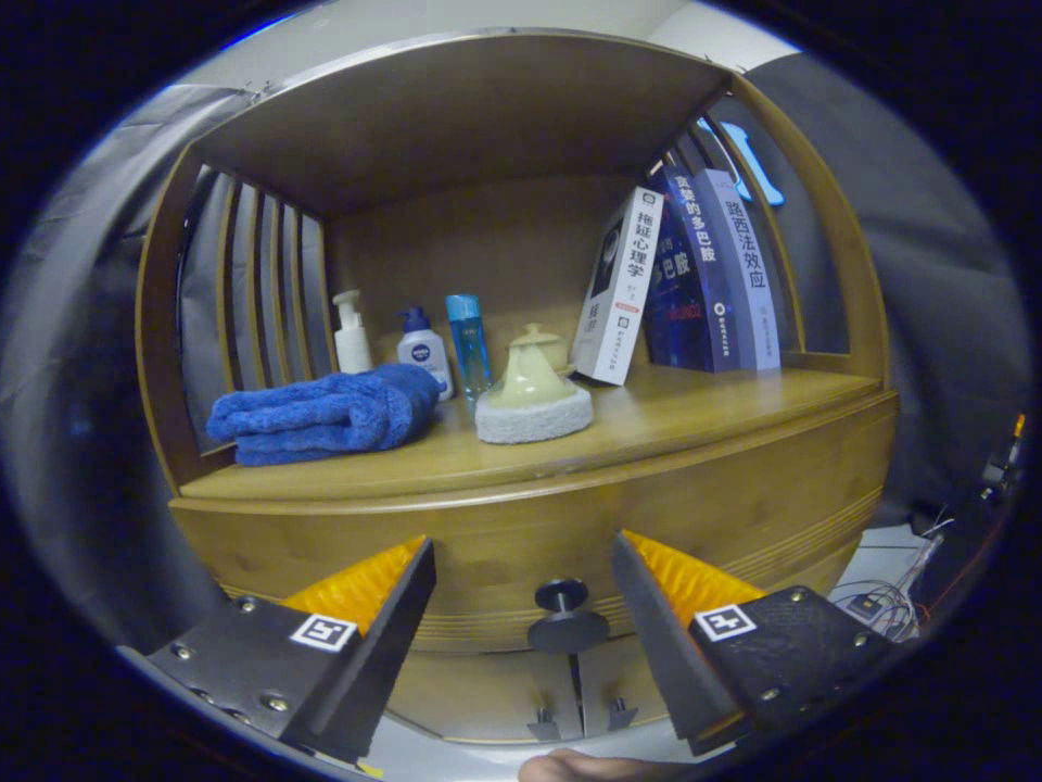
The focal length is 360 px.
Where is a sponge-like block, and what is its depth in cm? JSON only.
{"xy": [539, 421], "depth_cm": 19.6}
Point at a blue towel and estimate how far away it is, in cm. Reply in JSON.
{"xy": [342, 414], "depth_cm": 21.2}
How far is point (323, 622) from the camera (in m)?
0.065
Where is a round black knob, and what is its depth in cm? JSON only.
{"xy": [563, 633], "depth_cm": 12.2}
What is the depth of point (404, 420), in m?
0.225
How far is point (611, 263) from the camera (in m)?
0.365
